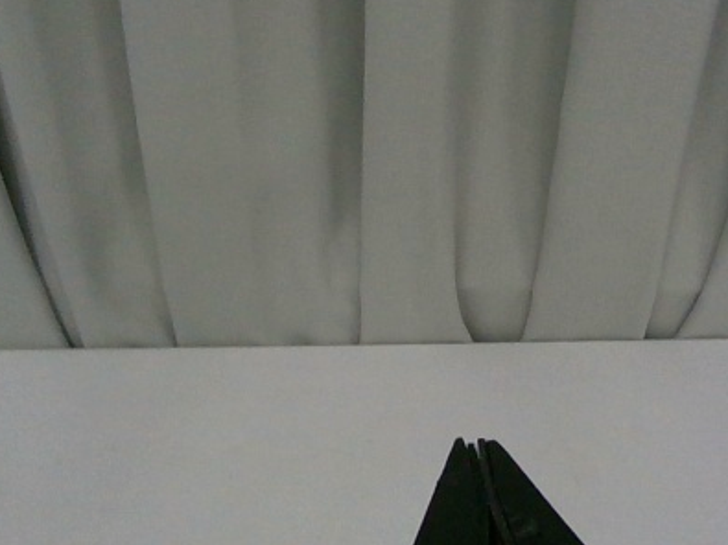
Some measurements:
From where the picture was taken, point (63,76) is about 0.456 m away.
Of point (338,74) and point (292,278), the lower depth value goes to point (338,74).
The photo places point (450,428) at a depth of 0.502 m.
The distance between the lens and point (336,463) is 0.475 m.
Measured from the camera, point (50,448) is 0.495 m away.
In this image, the depth of point (358,417) is roughly 0.515 m.
The Euclidean distance from point (50,448) to point (338,74) measures 0.312 m.
